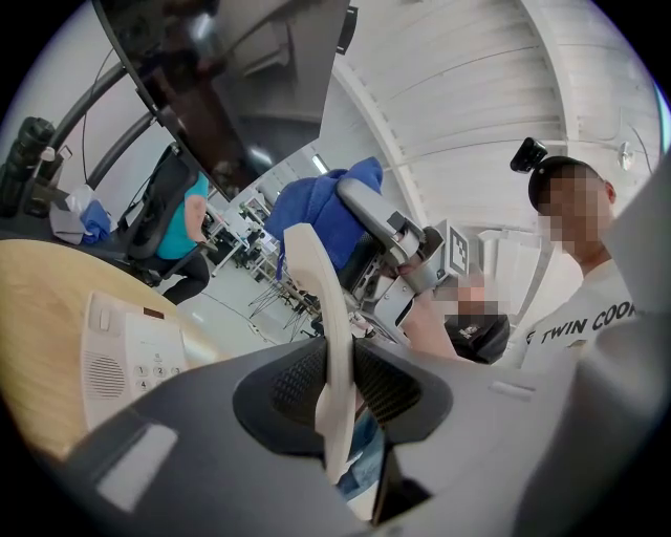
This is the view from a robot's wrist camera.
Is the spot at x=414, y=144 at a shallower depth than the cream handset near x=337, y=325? No.
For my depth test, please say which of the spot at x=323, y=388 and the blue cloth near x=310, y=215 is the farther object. blue cloth near x=310, y=215
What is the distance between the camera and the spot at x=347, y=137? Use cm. 208.9
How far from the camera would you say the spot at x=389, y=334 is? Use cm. 16.0
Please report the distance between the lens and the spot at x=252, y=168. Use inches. 26.9
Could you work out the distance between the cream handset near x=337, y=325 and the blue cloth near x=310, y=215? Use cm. 10.6
